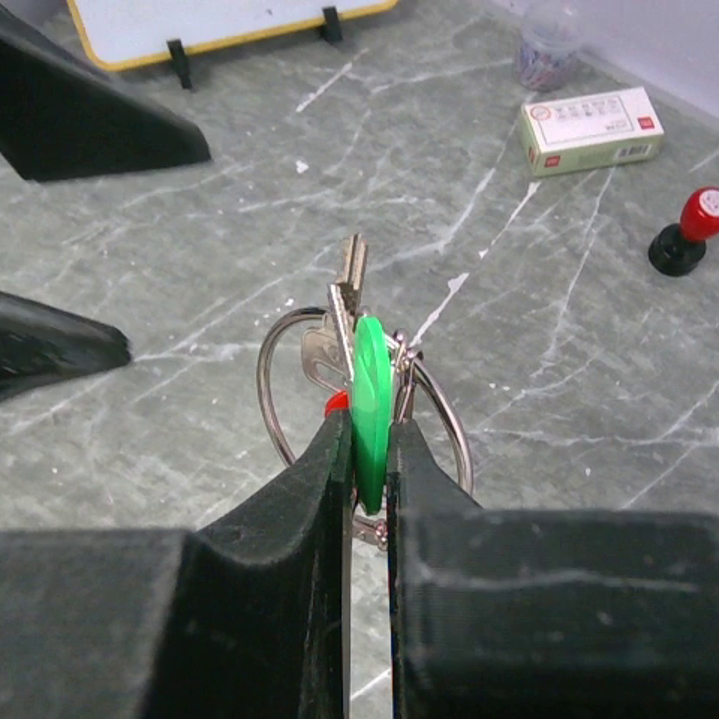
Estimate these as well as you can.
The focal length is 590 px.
**In terms of actual physical length, which is longer, the red cap located at (709, 213) or the white box located at (608, 128)?**
the white box

**Which way across the photo must the red cap located at (709, 213) be dragged so that it reaches the whiteboard located at (126, 33)? Answer right or left.**
left

**What is the camera-frame offset (left/right, up/down, forward/back) of the red cap located at (709, 213) relative to the white box located at (608, 128)?**
right 47 mm; down 91 mm; back 75 mm

**Relative to the photo, should the red cap located at (709, 213) be pushed down or up so it arrives at the whiteboard located at (126, 33)?**
up

